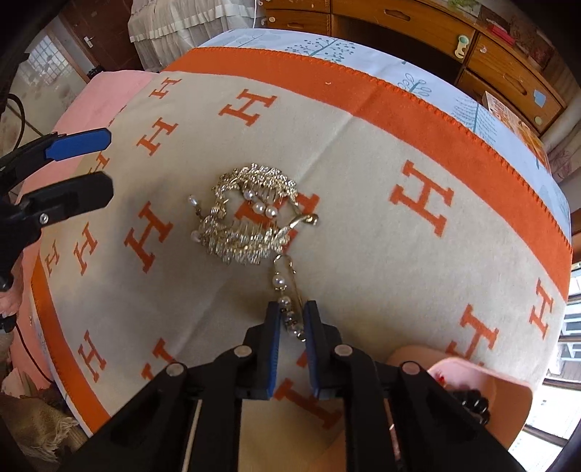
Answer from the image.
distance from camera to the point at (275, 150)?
158 millimetres.
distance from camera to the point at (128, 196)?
170 millimetres.
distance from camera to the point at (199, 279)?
141 millimetres.
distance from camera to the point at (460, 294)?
118 millimetres.
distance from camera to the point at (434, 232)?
130 millimetres.
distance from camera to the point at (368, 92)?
166 millimetres.
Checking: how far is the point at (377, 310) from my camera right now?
124 millimetres.
